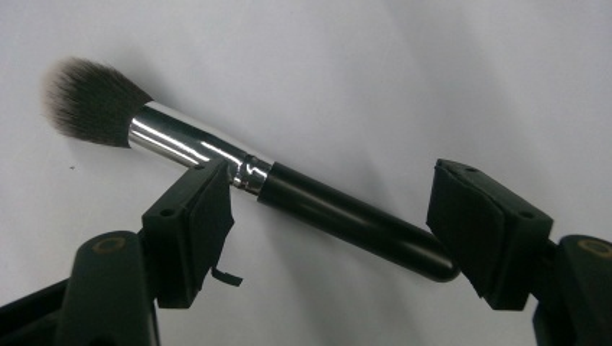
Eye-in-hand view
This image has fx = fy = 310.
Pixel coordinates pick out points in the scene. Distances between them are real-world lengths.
Operator: Tell me the distance between pixel (61, 105) and pixel (410, 199).
Robot: approx. 5.3 in
Operator: Distance, pixel (104, 192) to pixel (361, 162)?
Robot: approx. 4.2 in
Operator: How far is pixel (410, 199) from me, looking through this camera?
Robot: approx. 5.1 in
Operator: Estimate the camera's range to pixel (429, 167).
Robot: approx. 5.1 in
Operator: What is the distance between the camera and pixel (61, 105)?
Robot: approx. 4.3 in
Operator: How far off is pixel (266, 68) from whoever took this picture?
Robot: approx. 5.1 in
Operator: Is the gap between the camera and pixel (104, 192) smaller than 6 in?
Robot: yes
